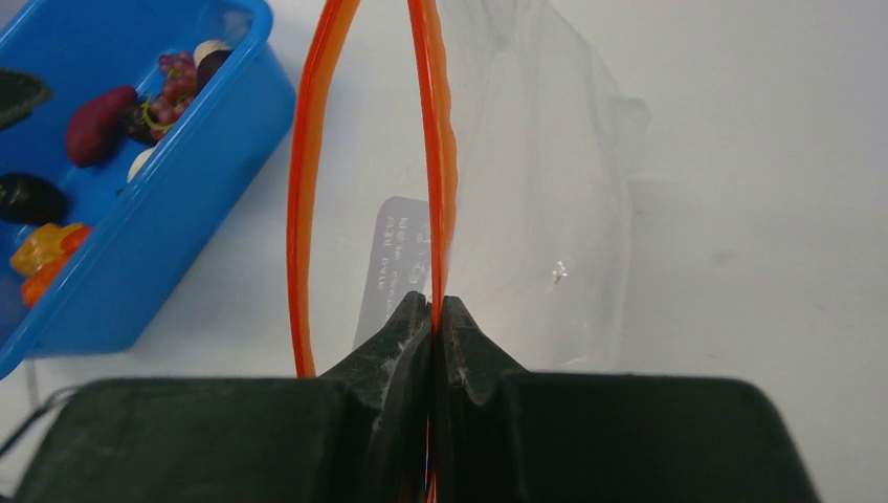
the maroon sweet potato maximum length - 9.7 cm
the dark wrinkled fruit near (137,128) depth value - 50.4 cm
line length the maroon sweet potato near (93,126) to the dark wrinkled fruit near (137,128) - 6.1 cm
